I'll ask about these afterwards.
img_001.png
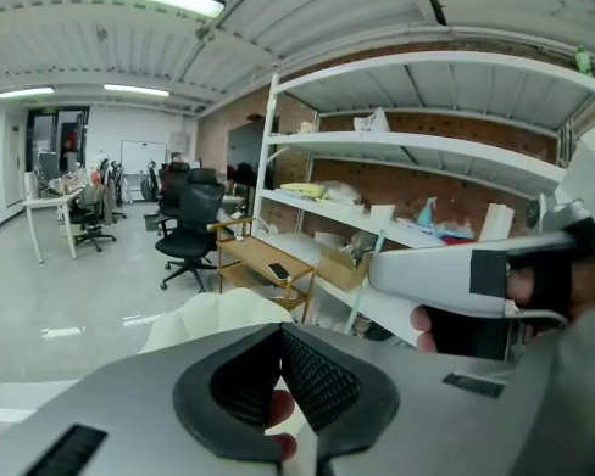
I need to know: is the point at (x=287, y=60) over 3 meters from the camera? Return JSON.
{"answer": false}
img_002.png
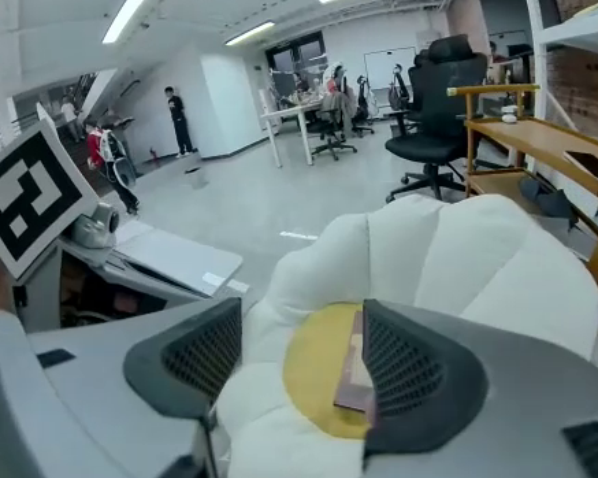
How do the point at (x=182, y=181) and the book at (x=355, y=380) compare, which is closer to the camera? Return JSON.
{"answer": "book at (x=355, y=380)"}
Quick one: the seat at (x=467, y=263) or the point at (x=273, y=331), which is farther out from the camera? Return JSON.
{"answer": "point at (x=273, y=331)"}
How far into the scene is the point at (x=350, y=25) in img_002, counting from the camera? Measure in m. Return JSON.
{"answer_m": 2.85}
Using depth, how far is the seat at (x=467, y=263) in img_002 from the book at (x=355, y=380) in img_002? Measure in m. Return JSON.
{"answer_m": 0.33}
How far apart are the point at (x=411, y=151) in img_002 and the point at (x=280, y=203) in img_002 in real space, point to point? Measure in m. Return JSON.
{"answer_m": 1.16}
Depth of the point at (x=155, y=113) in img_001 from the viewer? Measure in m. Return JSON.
{"answer_m": 3.37}
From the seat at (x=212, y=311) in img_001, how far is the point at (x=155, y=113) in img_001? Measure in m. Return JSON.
{"answer_m": 5.41}
